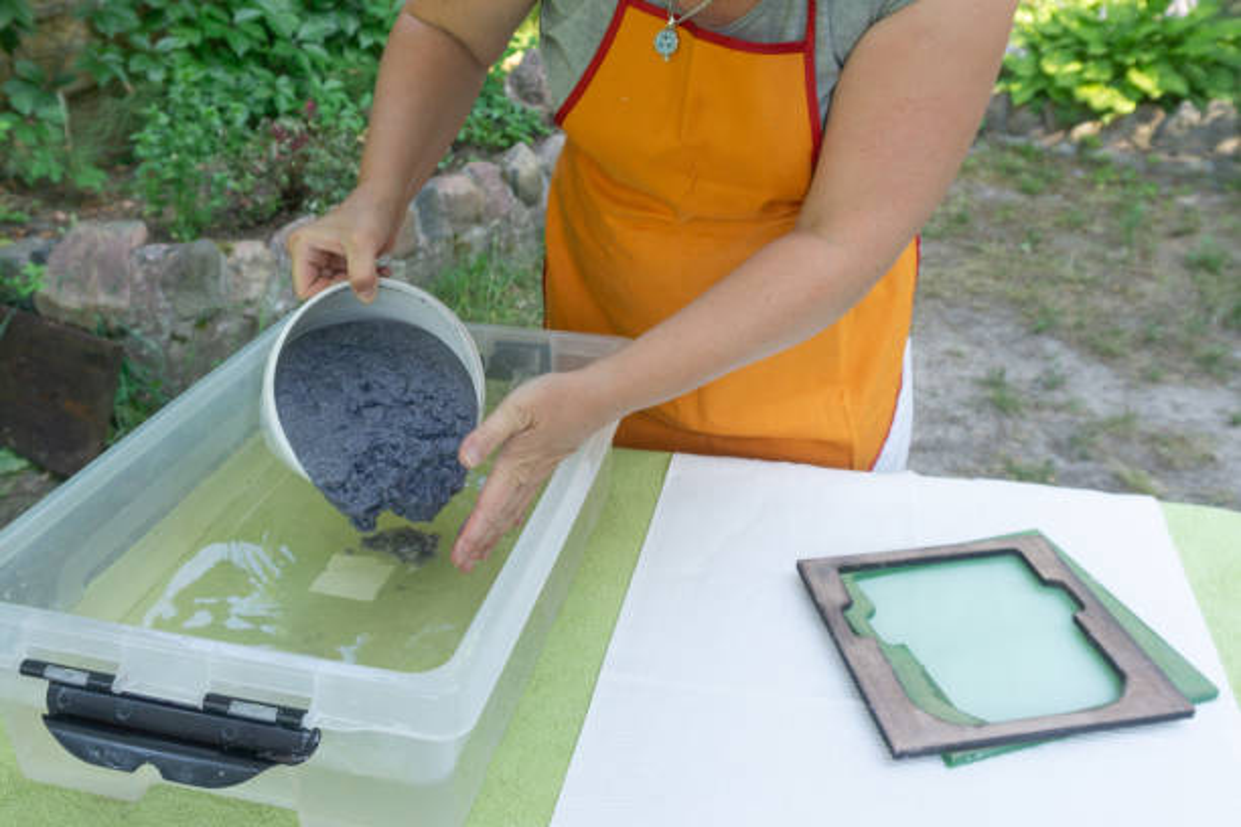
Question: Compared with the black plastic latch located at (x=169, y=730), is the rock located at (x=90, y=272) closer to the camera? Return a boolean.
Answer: False

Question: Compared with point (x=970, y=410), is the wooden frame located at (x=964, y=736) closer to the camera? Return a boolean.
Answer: True

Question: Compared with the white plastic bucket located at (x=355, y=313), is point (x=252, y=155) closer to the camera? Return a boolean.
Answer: False

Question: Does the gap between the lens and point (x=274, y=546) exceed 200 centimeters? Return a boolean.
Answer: False

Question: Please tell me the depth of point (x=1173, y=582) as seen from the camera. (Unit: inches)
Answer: 43.0 inches.

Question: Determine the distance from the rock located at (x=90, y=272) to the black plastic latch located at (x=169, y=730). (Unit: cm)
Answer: 116.6 centimeters.

